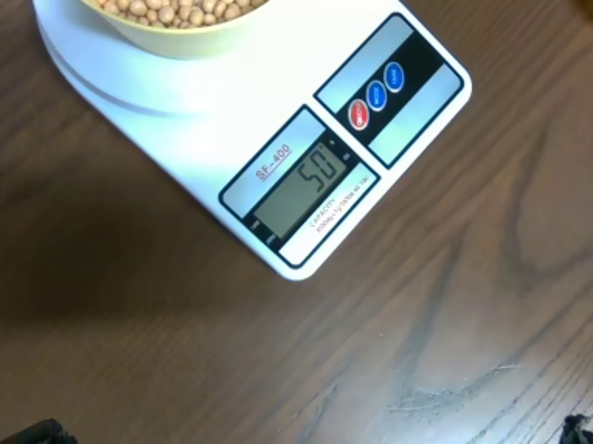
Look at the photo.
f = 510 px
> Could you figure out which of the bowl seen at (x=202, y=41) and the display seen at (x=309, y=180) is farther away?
The display
